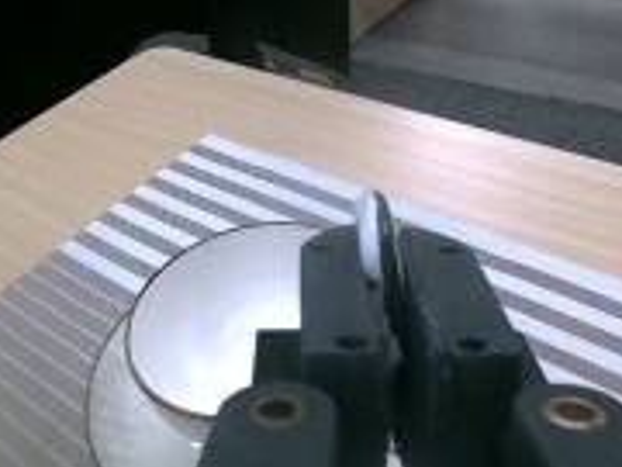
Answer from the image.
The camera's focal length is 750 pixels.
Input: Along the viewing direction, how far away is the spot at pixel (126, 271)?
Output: 18.7 in.
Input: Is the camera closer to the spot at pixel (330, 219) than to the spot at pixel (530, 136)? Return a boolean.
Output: True
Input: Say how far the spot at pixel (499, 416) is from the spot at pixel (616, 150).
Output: 63.4 in.
